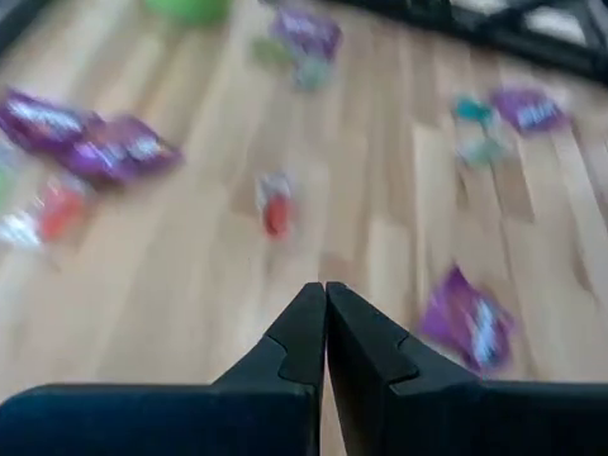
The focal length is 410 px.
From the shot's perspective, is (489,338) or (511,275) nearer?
(489,338)

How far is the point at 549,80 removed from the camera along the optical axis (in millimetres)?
587

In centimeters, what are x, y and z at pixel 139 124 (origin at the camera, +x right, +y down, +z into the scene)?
(-14.8, -9.3, 36.5)

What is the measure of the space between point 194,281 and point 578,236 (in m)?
0.386

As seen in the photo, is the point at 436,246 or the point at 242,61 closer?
the point at 436,246

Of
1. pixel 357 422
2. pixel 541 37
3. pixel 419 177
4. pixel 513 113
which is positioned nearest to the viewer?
pixel 357 422

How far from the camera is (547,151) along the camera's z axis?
49.4cm

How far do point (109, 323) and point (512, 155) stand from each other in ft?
1.463

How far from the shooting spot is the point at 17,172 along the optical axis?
31.0cm

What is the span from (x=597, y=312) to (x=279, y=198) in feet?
1.010

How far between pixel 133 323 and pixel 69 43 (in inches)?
11.91

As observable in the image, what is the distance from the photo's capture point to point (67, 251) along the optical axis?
290 millimetres

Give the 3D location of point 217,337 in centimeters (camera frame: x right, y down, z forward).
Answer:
(-6.1, 7.6, 28.4)

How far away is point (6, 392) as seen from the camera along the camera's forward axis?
0.772 feet

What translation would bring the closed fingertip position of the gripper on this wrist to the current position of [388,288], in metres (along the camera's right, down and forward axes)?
(0.063, 0.029, 0.230)

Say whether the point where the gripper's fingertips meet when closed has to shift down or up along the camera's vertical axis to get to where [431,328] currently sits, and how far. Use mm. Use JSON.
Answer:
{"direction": "down", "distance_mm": 58}

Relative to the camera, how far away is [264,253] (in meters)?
0.328

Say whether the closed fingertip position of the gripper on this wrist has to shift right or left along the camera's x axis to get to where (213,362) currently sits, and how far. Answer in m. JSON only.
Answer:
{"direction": "left", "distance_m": 0.068}

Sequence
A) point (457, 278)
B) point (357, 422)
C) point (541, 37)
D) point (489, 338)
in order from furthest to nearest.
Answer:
point (541, 37), point (457, 278), point (489, 338), point (357, 422)

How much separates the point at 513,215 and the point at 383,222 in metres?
0.148

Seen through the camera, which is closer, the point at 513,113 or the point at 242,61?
the point at 242,61

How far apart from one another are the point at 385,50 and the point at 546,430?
1.823ft

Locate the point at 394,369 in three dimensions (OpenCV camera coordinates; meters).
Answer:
(0.014, 0.021, 0.063)

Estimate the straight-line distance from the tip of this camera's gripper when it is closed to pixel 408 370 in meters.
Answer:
0.049

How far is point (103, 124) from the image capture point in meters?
0.352

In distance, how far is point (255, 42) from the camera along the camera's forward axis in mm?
469

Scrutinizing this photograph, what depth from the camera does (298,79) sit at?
1.486ft
